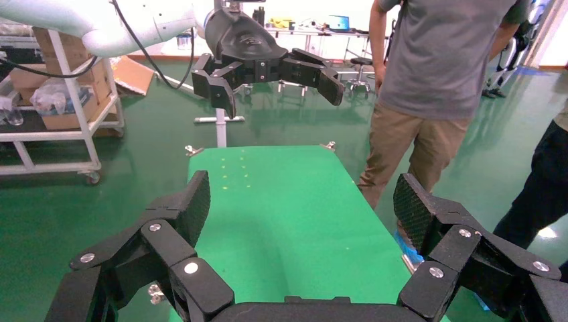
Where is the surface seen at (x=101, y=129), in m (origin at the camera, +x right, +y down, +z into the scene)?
(-1.668, -0.311, 2.622)

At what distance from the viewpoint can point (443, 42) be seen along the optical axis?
101.7 cm

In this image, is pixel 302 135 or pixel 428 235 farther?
pixel 302 135

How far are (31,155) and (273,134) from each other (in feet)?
6.375

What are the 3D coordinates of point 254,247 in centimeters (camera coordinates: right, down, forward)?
(-8.6, 22.5, 79.4)

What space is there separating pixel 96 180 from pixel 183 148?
665mm

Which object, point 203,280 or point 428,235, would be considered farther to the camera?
point 428,235

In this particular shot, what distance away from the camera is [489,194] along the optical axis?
7.031 feet

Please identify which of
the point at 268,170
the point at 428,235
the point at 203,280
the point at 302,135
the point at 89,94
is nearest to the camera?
the point at 203,280

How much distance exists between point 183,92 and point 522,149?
362.7 centimetres

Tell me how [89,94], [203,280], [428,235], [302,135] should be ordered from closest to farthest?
[203,280], [428,235], [89,94], [302,135]

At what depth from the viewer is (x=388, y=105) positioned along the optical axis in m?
1.225

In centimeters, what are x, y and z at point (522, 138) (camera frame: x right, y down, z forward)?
(238.2, -25.8, 291.6)

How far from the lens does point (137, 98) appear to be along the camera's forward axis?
3.390m

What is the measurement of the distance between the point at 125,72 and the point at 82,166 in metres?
2.307

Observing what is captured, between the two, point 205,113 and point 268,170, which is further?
point 205,113

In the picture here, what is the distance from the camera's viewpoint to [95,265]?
0.085m

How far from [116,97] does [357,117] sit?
2.373 meters

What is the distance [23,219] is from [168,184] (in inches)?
31.86

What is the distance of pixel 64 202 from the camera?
181.1 cm

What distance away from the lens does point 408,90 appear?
3.761 feet

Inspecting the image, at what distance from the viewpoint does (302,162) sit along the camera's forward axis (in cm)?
115.6

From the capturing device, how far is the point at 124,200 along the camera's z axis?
1834 mm
